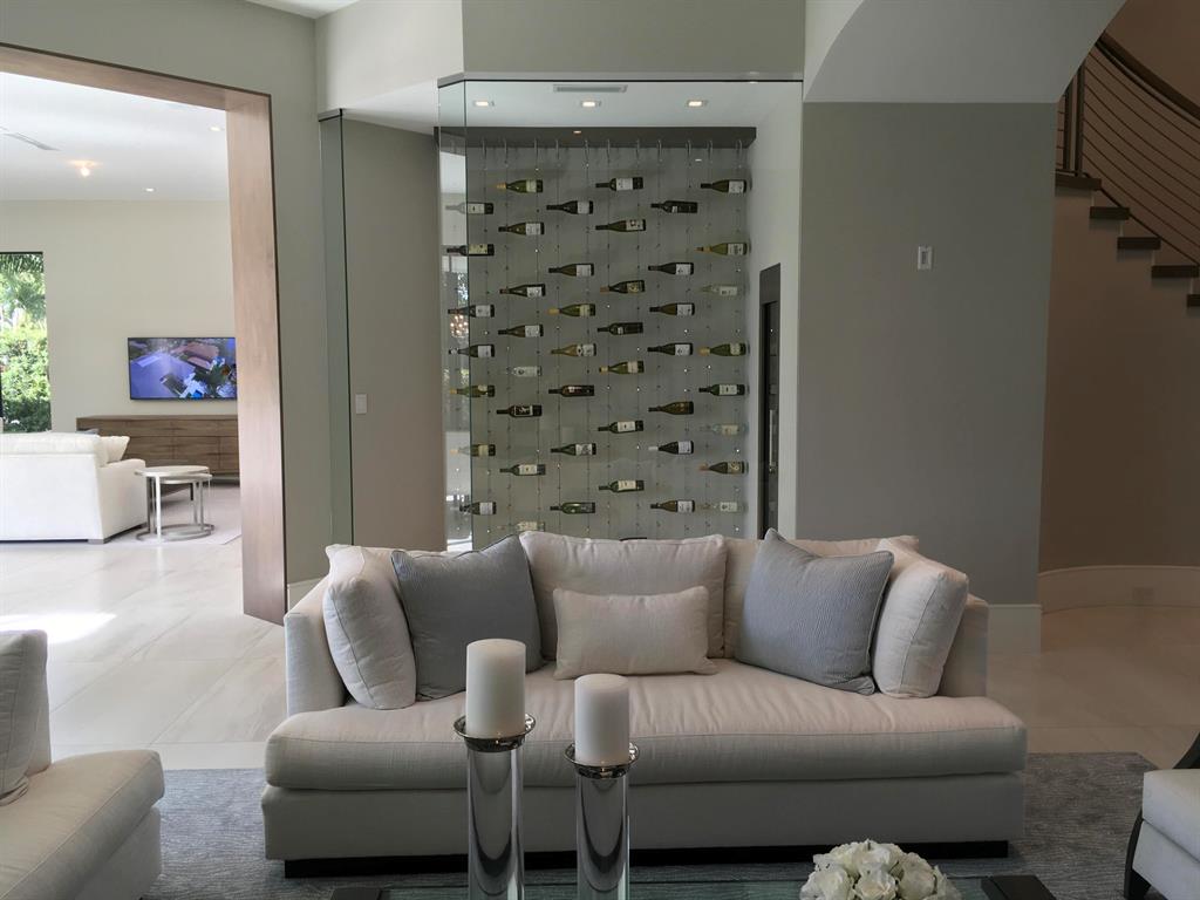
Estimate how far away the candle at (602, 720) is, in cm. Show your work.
Edges: (602, 673), (602, 767)
Actual size ≈ 17.4 cm
Size in pixels = 767 − 673 = 94 px
Focal length ≈ 1000 px
Distance from the camera = focal length × actual size / size in pixels = 1000 × 17.4 / 94 = 185.1 cm
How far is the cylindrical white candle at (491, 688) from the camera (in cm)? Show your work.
Edges: (495, 638), (495, 739)
Actual size ≈ 17.7 cm
Size in pixels = 739 − 638 = 101 px
Distance from the camera = focal length × actual size / size in pixels = 1000 × 17.7 / 101 = 175.2 cm
